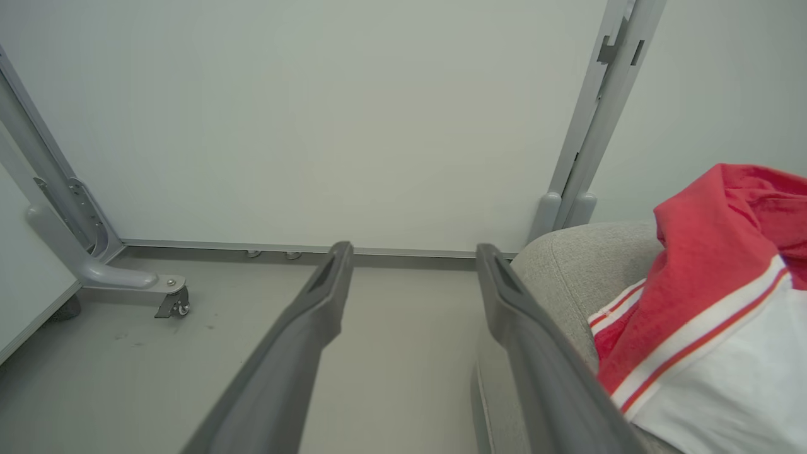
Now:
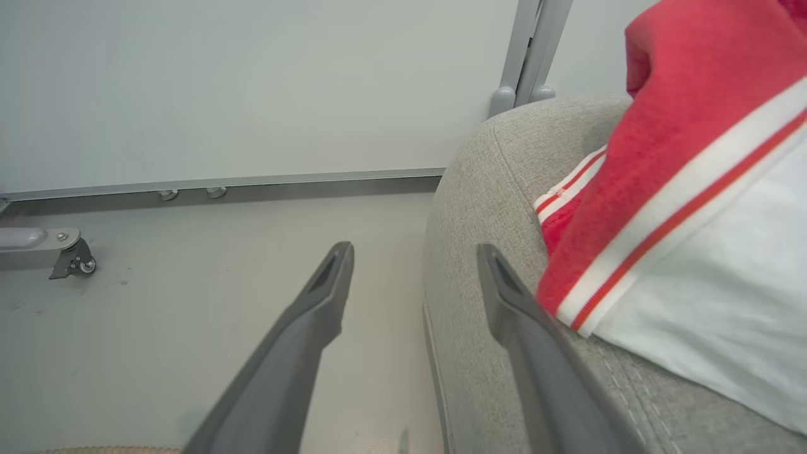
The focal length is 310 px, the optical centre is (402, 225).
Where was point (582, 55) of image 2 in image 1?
[621, 171]
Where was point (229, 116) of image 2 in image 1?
[322, 200]
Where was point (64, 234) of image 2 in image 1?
[173, 281]
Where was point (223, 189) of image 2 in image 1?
[299, 253]
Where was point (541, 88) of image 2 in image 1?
[584, 194]
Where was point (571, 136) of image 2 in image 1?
[614, 265]
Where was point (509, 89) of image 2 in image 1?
[556, 194]
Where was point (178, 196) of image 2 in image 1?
[260, 255]
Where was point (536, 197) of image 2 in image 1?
[589, 313]
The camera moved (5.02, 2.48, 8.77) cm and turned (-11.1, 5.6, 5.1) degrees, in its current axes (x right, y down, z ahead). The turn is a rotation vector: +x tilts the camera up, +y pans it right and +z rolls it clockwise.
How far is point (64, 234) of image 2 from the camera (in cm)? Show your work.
In image 1: (173, 281)
Lens distortion: too large to triangulate
Estimated depth ≈ 48.0 cm
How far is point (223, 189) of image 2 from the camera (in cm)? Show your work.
In image 1: (299, 253)
Lens distortion: small
Without the rotation = (299, 253) rotated by (11.1, -5.6, -5.1) degrees = (265, 204)
Shift in x = 265 − 223 = 42 px
Pixels from centre = 265 − 402 = -137 px
Depth = (focal length × move right − pixels from centre × move ahead) ÷ shift = (310 × 5.02 − (-137) × 8.77) ÷ 42 = (1556.2 − (-1201.49)) ÷ 42 = 2757.69 ÷ 42 = 65.7 cm
